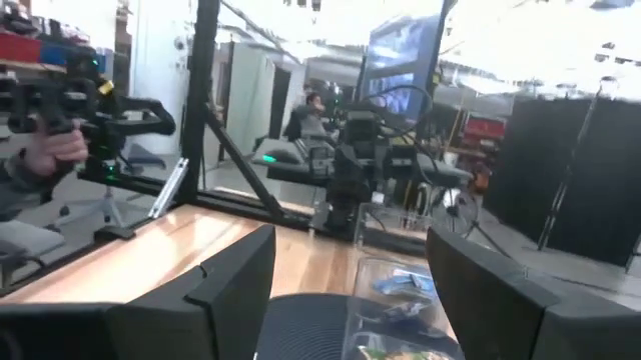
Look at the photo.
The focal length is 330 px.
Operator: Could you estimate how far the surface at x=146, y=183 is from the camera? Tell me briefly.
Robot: The surface at x=146, y=183 is at a depth of 802 mm.
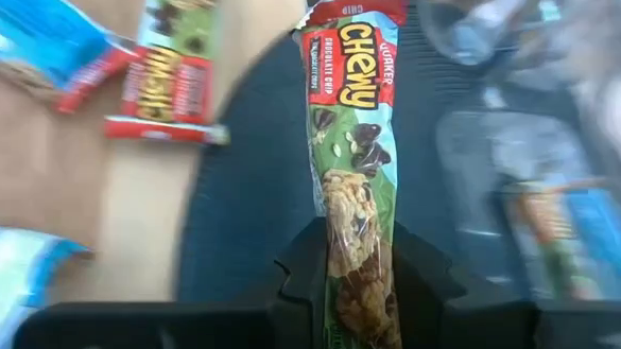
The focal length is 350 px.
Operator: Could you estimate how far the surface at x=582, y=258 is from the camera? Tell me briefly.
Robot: The surface at x=582, y=258 is at a depth of 195 mm.
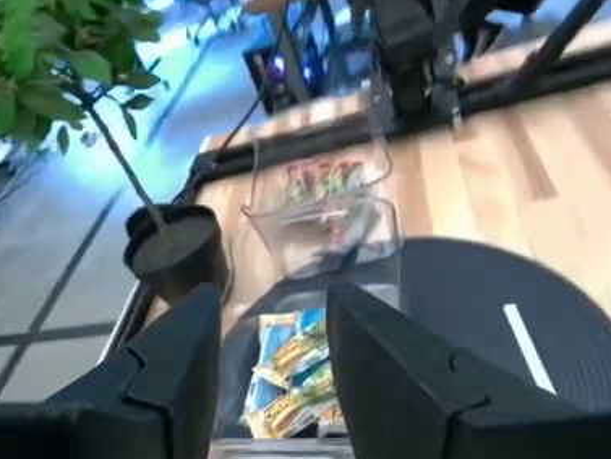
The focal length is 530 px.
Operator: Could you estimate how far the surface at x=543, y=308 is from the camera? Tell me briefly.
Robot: The surface at x=543, y=308 is at a depth of 500 mm.
